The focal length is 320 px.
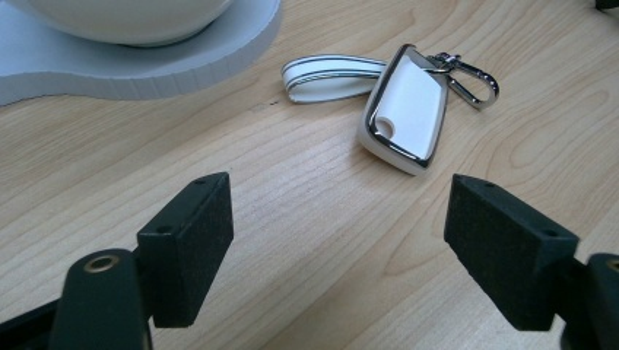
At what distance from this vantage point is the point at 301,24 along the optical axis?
217 millimetres

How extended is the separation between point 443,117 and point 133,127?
16.3 centimetres

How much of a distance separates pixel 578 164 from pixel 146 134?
0.771 feet

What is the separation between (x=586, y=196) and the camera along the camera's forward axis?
0.165 m

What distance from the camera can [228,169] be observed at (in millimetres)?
156

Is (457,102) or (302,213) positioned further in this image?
(457,102)

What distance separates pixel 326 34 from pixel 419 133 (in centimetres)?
10.3

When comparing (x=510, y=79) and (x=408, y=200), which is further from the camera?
(x=510, y=79)

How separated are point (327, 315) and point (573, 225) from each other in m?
0.131

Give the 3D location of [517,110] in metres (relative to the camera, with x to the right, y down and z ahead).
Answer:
(0.127, -0.040, 0.192)

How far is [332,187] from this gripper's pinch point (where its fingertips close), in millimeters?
43

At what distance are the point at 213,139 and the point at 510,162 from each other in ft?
0.525

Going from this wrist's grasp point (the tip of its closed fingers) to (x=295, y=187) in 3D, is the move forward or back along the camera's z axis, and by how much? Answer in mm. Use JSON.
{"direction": "forward", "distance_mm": 41}

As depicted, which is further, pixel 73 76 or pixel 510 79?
pixel 510 79

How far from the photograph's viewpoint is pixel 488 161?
17.1 cm

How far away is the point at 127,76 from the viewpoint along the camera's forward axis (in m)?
0.162

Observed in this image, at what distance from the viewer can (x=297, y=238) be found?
142mm

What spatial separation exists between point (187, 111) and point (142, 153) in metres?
0.033

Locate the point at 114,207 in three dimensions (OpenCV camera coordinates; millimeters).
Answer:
(-88, 15, 142)

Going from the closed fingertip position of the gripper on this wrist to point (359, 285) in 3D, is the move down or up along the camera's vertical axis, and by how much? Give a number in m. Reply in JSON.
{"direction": "down", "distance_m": 0.039}

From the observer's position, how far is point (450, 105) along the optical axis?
7.49 inches

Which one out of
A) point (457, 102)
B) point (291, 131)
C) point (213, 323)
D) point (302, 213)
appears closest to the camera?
point (213, 323)

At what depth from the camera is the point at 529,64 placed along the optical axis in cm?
21.5

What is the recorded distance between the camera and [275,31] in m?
0.205

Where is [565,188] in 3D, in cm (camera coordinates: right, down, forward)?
(13.6, 0.7, 16.6)

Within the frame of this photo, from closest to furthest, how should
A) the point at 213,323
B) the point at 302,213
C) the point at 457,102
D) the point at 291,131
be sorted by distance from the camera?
the point at 213,323 → the point at 302,213 → the point at 291,131 → the point at 457,102

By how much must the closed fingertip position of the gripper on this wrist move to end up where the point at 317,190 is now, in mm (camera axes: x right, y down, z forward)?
(-6, 0, 41)
